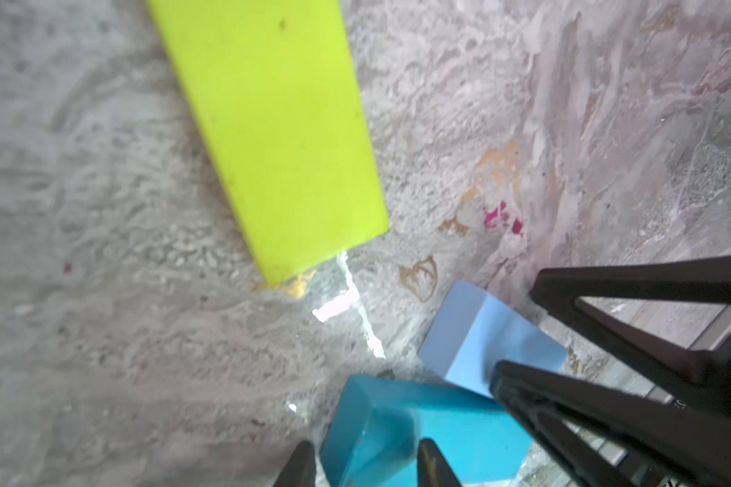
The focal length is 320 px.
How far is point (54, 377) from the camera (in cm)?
6.3
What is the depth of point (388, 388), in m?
0.10
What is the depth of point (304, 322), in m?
0.09
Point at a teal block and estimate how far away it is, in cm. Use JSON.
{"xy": [391, 414], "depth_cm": 8.9}
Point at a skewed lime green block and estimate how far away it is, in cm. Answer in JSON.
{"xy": [259, 55], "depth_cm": 5.3}
